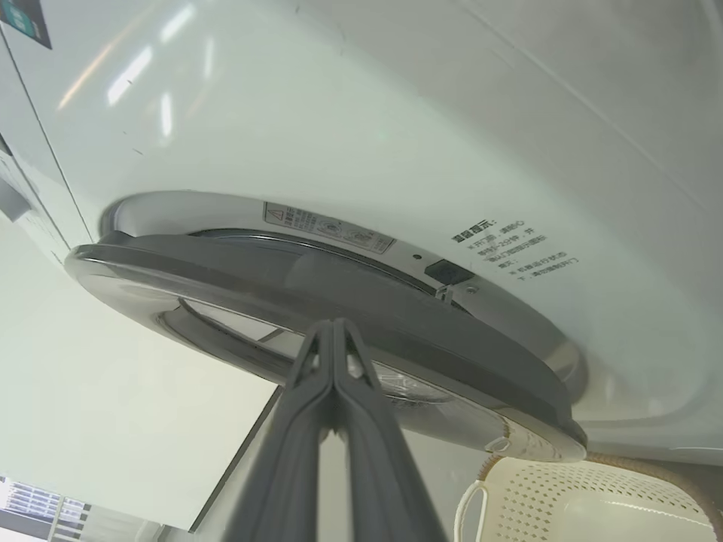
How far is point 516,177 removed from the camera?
0.458ft

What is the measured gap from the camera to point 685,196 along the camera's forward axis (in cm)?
13.2

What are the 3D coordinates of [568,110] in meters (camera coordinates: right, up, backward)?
(0.061, 0.048, -0.119)

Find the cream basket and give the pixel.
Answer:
(592, 489)

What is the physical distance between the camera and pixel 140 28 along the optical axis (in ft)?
0.431

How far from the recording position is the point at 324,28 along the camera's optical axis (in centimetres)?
11.6

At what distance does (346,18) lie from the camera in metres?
0.112

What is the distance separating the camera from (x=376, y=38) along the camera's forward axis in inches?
4.51

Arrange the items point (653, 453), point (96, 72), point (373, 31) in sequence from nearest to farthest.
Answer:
1. point (373, 31)
2. point (96, 72)
3. point (653, 453)

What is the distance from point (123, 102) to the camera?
166 mm

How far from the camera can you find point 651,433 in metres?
0.334

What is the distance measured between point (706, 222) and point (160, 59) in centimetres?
20.9

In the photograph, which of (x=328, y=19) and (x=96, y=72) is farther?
(x=96, y=72)

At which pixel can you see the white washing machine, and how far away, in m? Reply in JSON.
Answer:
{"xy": [366, 113], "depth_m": 0.136}

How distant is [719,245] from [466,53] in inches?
4.63

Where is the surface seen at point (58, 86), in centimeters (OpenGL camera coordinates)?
(-14.8, 9.1, -16.9)

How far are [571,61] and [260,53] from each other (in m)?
0.095

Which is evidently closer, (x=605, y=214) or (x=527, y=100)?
(x=527, y=100)
